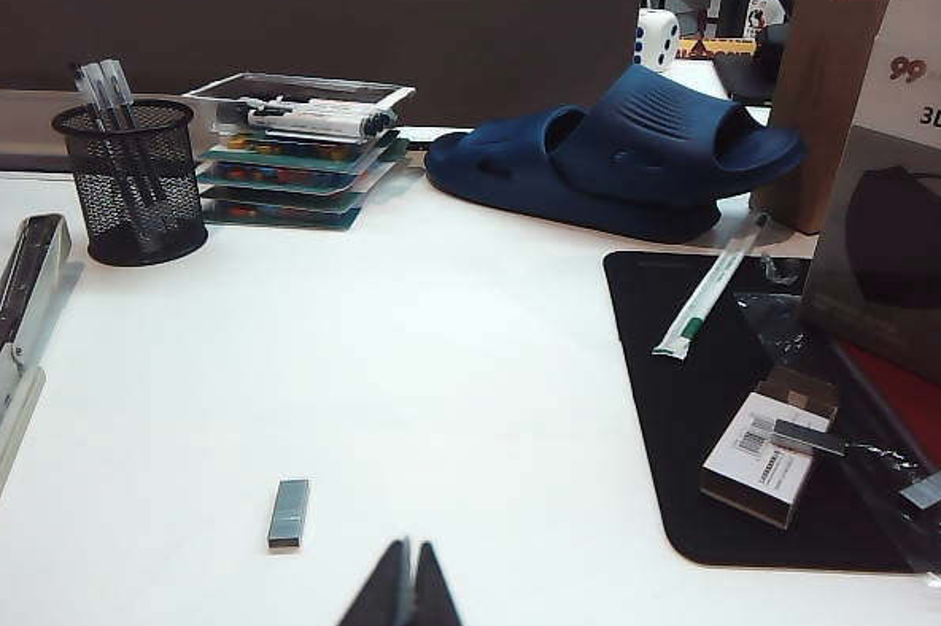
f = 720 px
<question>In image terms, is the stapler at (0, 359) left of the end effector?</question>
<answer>Yes.</answer>
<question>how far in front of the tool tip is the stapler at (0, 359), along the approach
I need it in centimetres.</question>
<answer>~22.3 centimetres.</answer>
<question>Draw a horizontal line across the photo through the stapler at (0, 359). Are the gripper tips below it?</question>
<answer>Yes.</answer>
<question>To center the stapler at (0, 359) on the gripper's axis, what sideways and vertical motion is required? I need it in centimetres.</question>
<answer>Left by 23.6 centimetres / down by 14.4 centimetres.</answer>
